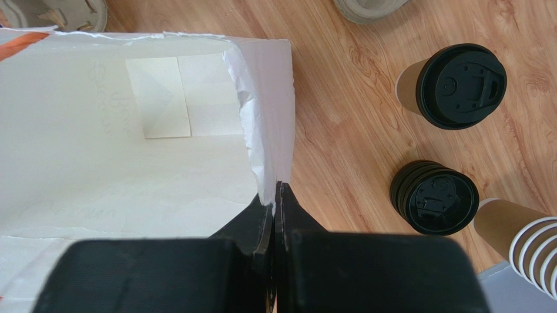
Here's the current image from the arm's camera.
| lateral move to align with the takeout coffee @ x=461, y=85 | right: 0.190 m |
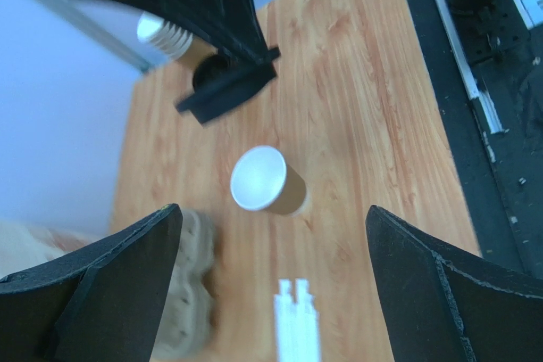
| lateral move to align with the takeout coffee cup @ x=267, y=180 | left: 0.015 m |
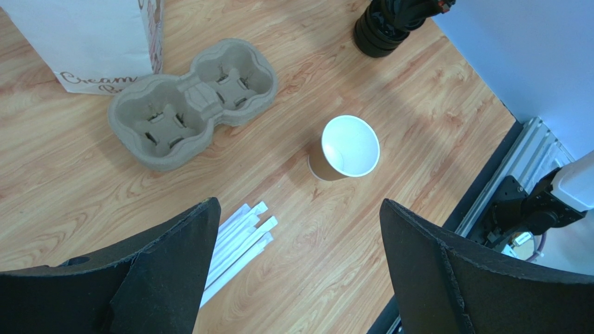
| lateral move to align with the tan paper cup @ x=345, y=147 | right: 0.069 m |
